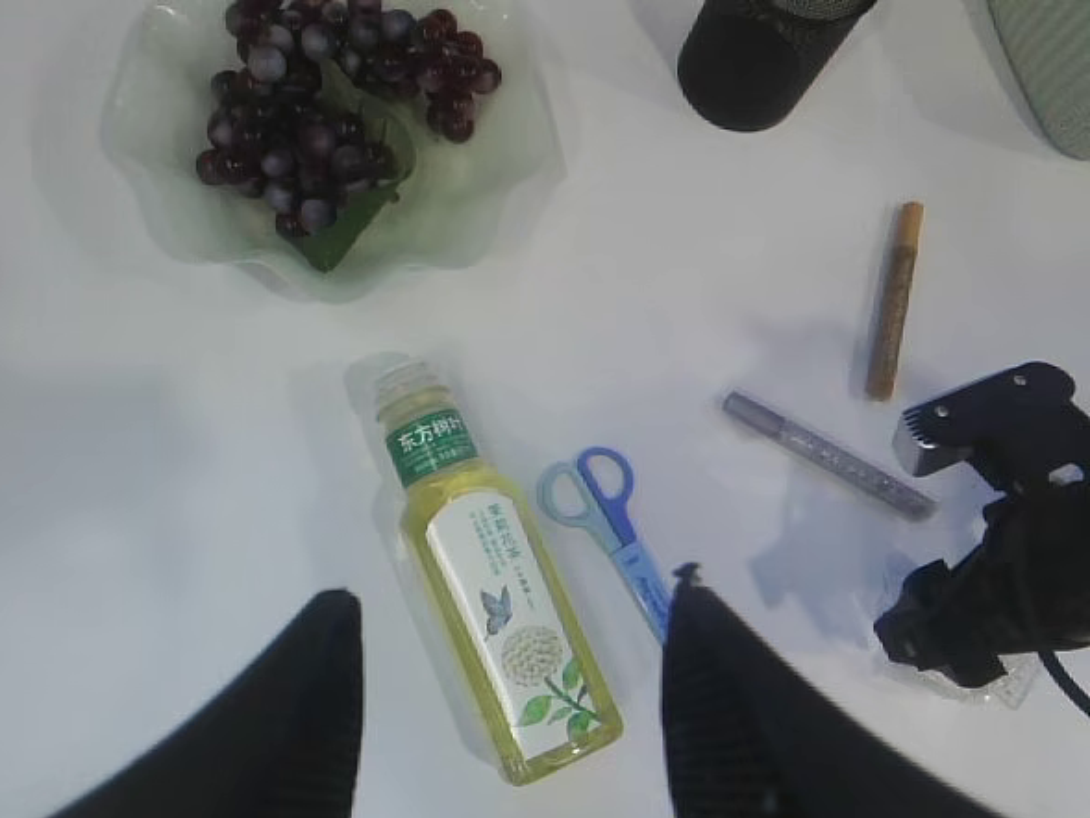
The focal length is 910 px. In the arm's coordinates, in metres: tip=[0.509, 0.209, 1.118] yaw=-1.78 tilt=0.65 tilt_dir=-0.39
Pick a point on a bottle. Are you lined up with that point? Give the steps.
Bottle: pixel (470, 535)
Going straight down, the gripper lands at: (408, 659)
Gap right in the picture: about 0.024 m
Gap up in the picture: about 0.055 m
Picture right, in the arm's axes = (cos(yaw), sin(yaw)) = (cos(-1.78), sin(-1.78)) = (-0.208, -0.978)
Picture up, in the arm's axes = (-sin(yaw), cos(yaw)) = (0.978, -0.208)
Move = gap right * picture right + gap up * picture up = 0.024 * (-0.208, -0.978) + 0.055 * (0.978, -0.208) = (0.049, -0.035) m
New position = tip + move = (0.509, 0.209) + (0.049, -0.035) = (0.558, 0.174) m
Distance to move = sqrt(0.049^2 + (-0.035)^2) = 0.060 m
Lined up (within 0.02 m)? 0.060 >= 0.02, so no
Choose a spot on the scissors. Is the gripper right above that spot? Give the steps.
Scissors: pixel (602, 517)
Going straight down, the gripper lands at: (408, 659)
Gap right in the picture: about 0.101 m
Gap up in the picture: about 0.075 m
Picture right, in the arm's axes = (cos(yaw), sin(yaw)) = (cos(-1.78), sin(-1.78)) = (-0.208, -0.978)
Picture up, in the arm's axes = (-sin(yaw), cos(yaw)) = (0.978, -0.208)
Move = gap right * picture right + gap up * picture up = 0.101 * (-0.208, -0.978) + 0.075 * (0.978, -0.208) = (0.052, -0.114) m
New position = tip + move = (0.509, 0.209) + (0.052, -0.114) = (0.561, 0.095) m
Distance to move = sqrt(0.052^2 + (-0.114)^2) = 0.125 m
Lined up (within 0.02 m)? 0.125 >= 0.02, so no
